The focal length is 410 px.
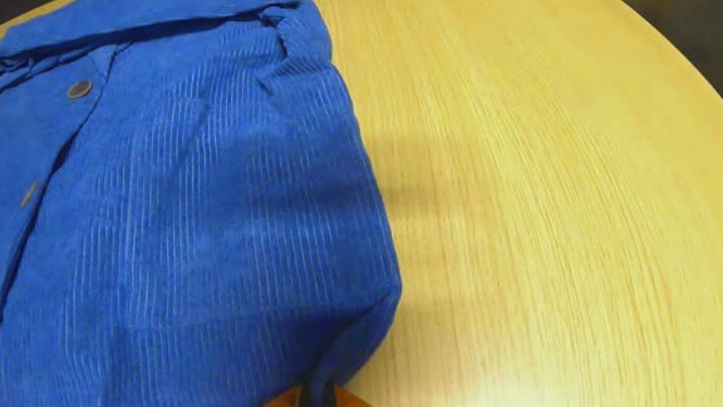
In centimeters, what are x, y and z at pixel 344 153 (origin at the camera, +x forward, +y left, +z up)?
(19.4, 0.8, 2.7)

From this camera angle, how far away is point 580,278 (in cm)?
16.3

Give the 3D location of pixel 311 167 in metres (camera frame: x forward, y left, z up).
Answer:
(0.187, 0.023, 0.019)

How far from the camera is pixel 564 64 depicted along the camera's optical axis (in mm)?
261

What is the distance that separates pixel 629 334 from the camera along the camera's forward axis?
0.476 feet

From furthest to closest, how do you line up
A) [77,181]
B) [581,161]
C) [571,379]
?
[581,161] > [77,181] > [571,379]

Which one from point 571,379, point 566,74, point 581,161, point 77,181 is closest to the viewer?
point 571,379

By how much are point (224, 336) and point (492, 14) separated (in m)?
0.342

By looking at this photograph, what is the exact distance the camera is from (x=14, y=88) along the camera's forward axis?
256 millimetres

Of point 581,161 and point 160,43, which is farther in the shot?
point 160,43

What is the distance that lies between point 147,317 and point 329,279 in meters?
0.077

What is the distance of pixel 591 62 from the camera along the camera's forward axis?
26.7cm

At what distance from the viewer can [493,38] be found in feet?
0.915

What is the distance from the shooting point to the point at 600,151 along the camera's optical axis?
209 mm

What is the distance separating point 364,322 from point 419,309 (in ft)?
0.084

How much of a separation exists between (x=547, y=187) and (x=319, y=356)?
5.70 inches

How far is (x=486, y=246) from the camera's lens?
173mm

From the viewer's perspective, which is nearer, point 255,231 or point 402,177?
point 255,231

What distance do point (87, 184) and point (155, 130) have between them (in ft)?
0.163

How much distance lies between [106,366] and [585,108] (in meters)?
0.308

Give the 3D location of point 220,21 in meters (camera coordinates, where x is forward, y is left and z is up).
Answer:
(0.280, 0.107, 0.170)

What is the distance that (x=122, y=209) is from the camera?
0.165 m

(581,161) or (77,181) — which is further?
(581,161)
